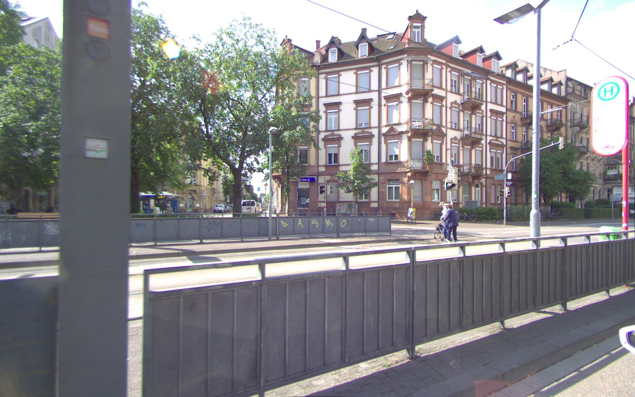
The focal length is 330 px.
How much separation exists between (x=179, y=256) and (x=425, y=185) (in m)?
26.9

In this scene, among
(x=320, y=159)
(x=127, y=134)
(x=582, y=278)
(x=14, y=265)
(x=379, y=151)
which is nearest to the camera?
(x=127, y=134)

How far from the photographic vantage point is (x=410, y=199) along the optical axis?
28167mm

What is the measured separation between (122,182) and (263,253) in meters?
7.76

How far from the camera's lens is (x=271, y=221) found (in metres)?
12.6

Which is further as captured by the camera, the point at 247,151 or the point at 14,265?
the point at 247,151

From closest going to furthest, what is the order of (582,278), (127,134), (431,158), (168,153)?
(127,134) → (582,278) → (168,153) → (431,158)

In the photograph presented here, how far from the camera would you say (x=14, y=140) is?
19.0 m

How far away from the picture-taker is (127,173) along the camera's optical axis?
179cm

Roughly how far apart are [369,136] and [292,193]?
10069 millimetres

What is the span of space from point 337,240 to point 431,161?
75.7 ft

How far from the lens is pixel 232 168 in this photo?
21480 millimetres

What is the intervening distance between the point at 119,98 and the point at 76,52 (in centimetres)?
27

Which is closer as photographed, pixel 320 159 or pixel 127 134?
pixel 127 134

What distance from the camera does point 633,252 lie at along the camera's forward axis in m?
5.83

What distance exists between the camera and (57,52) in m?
1.59

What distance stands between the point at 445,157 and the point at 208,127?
932 inches

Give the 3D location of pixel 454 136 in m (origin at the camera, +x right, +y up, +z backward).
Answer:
(14.08, 6.47, -34.02)

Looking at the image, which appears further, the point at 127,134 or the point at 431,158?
the point at 431,158

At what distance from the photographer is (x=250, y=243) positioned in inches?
414

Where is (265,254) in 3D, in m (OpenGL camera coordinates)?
(-1.56, -1.45, -9.21)

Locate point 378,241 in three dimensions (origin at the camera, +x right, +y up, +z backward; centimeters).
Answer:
(226, -150, -1249)

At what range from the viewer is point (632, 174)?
5218 cm
